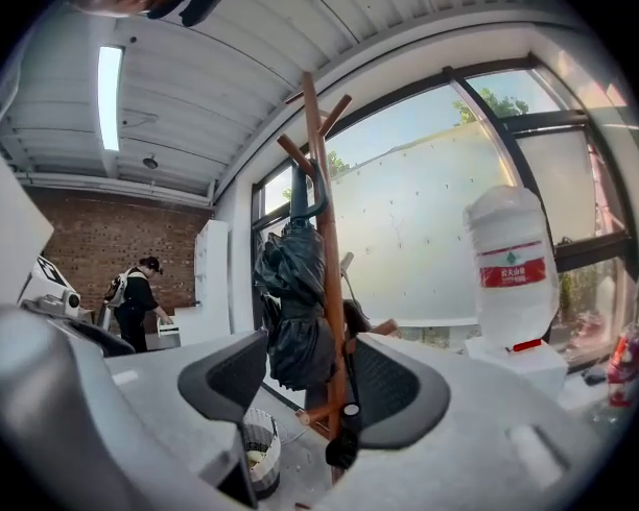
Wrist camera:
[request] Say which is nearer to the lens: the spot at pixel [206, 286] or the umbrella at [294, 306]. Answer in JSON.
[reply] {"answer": "umbrella at [294, 306]"}
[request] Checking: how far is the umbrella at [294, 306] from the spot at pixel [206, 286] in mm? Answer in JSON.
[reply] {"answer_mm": 1892}
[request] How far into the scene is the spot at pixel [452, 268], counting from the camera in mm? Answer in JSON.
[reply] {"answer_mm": 765}
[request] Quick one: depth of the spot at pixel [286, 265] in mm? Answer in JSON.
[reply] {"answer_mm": 179}
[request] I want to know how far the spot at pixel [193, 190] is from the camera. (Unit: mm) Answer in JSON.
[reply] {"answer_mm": 2356}
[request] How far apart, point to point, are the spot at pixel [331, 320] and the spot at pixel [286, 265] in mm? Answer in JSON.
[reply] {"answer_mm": 105}
